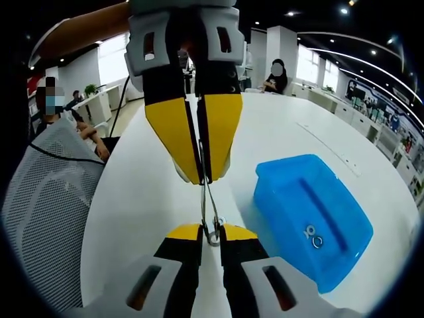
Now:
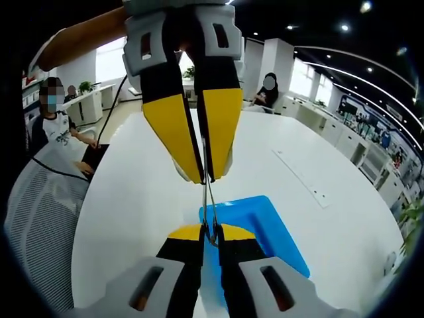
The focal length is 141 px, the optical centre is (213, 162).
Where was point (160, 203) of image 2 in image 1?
hidden
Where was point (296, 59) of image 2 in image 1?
[300, 45]
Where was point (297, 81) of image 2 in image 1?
[303, 67]
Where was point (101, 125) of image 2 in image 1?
[111, 123]
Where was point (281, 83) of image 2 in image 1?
[288, 70]
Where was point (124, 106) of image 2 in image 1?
[131, 105]
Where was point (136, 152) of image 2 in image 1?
hidden
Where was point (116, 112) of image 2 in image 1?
[124, 111]
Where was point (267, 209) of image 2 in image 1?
[318, 167]
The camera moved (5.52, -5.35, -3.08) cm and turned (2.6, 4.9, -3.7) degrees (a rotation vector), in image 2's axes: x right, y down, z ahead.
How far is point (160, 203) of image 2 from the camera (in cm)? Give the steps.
In image 1: hidden, so can't triangulate
Depth: about 25.3 cm
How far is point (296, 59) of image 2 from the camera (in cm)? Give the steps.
In image 1: (300, 45)
Lens distortion: too large to triangulate
Depth: about 335.6 cm
